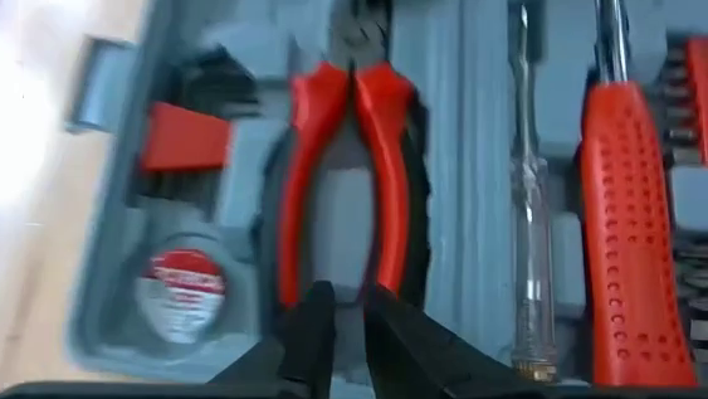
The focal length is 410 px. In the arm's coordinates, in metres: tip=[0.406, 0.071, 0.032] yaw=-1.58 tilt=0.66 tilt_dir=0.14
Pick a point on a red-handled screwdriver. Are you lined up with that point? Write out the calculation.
Red-handled screwdriver: at (628, 237)
Where the gripper would land, going straight down: (350, 314)
Offset right in the image ≈ 0.094 m
Offset up in the image ≈ 0.023 m
Image right, in the arm's axes = (cos(yaw), sin(yaw)) = (cos(-1.58), sin(-1.58)) = (-0.009, -1.000)
Image up, in the arm's axes = (-sin(yaw), cos(yaw)) = (1.000, -0.009)
Move = offset right · image right + offset up · image up = 0.094 · (-0.009, -1.000) + 0.023 · (1.000, -0.009) = (0.022, -0.094) m
Target = tip + move = (0.406, 0.071) + (0.022, -0.094) = (0.428, -0.023) m
Length of the move = √(0.022² + (-0.094)²) = 0.097 m
Lined up (within 0.02 m)? 0.097 ≥ 0.02, so no
